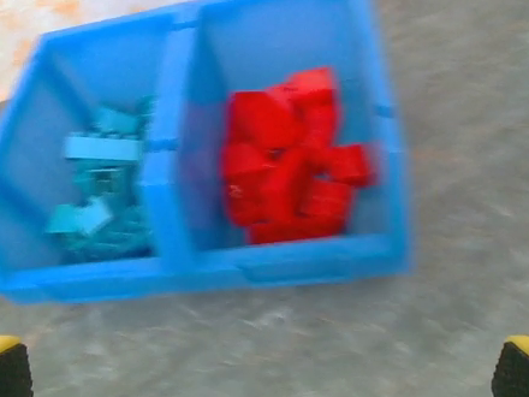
remaining stroke from fingertips to the bin seen at (390, 173): 7 in
hand lateral shift for the bin seen at (390, 173): 3 in right
